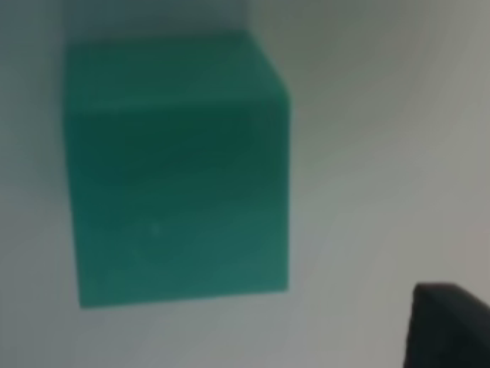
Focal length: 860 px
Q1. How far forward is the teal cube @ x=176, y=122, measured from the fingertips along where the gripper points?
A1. 34mm

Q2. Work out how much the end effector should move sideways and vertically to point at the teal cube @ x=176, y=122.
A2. Right 4mm, up 15mm

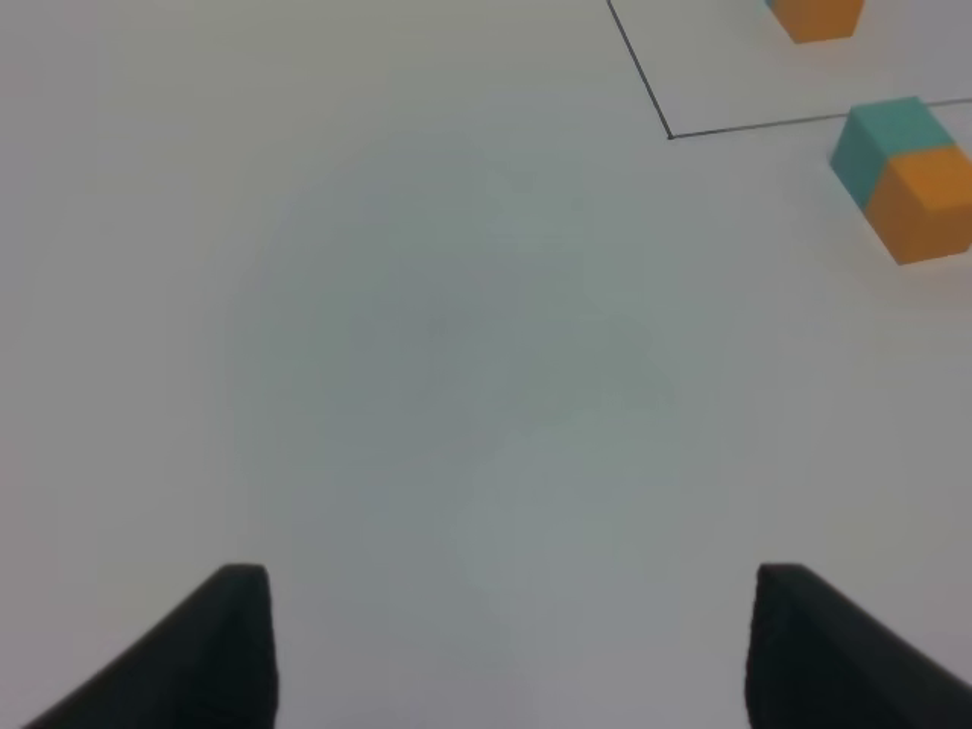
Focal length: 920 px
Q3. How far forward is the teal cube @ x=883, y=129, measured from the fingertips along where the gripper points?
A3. 396mm

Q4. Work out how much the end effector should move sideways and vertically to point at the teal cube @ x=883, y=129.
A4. Right 203mm, up 0mm

